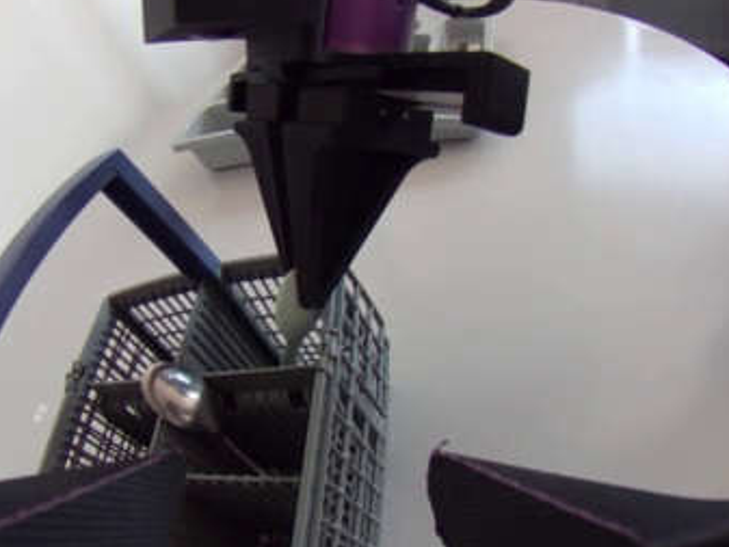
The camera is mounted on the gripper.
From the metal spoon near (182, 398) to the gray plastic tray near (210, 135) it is thirty-nine centimetres.
